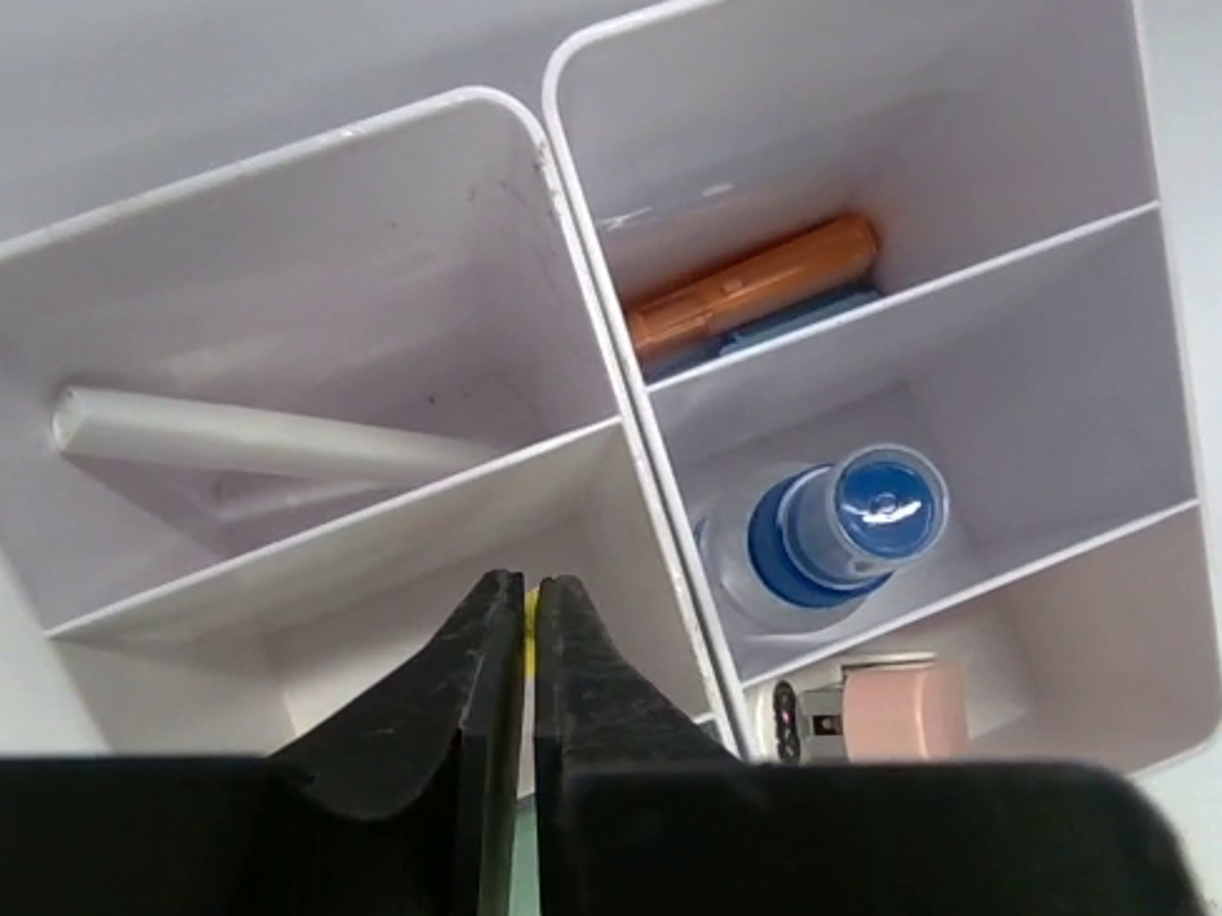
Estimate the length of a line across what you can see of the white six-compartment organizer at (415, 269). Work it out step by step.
Real span: about 19.0 cm
Edge pixels: (57, 645), (1172, 302)
Apparent span = sqrt((1172 - 57)^2 + (645 - 302)^2) = 1167 px
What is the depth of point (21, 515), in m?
0.150
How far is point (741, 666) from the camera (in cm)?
17.3
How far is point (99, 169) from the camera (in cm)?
27.4
